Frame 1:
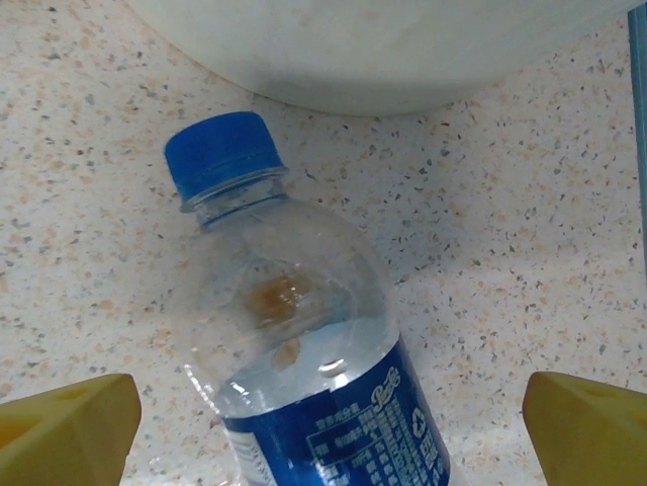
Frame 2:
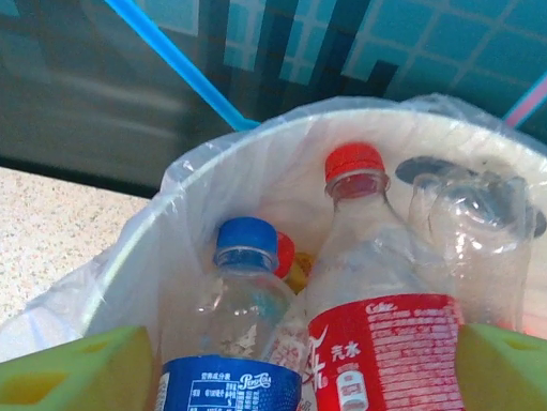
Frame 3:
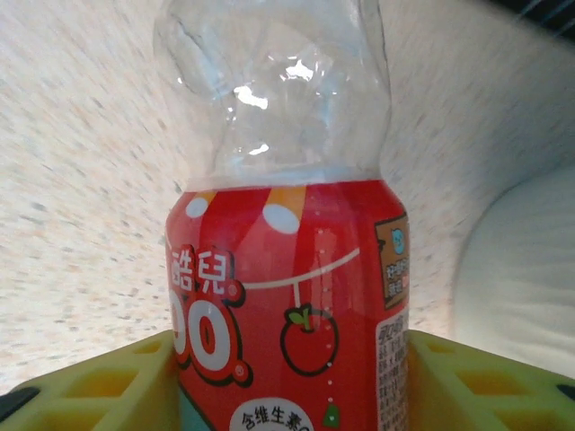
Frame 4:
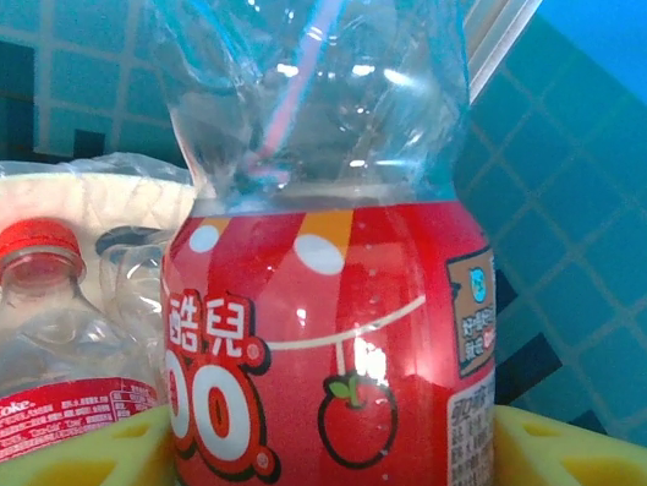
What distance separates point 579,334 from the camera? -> 22.7cm
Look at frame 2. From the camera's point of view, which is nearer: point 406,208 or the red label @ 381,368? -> the red label @ 381,368
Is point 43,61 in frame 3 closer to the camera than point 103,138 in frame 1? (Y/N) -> N
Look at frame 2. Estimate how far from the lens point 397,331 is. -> 14.5cm
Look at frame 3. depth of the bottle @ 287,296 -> 6.3cm
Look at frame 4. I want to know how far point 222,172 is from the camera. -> 7.2cm
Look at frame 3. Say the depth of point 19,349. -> 19.2cm
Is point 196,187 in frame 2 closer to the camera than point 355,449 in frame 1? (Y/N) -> N
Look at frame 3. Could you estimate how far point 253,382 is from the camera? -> 6.4cm
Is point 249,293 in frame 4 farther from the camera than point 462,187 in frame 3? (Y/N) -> N
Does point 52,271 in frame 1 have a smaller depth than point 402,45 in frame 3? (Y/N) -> Y
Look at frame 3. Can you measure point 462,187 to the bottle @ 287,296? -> 23.2cm
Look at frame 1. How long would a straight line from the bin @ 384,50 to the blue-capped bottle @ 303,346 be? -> 7.4cm
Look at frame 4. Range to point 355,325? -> 6.1cm
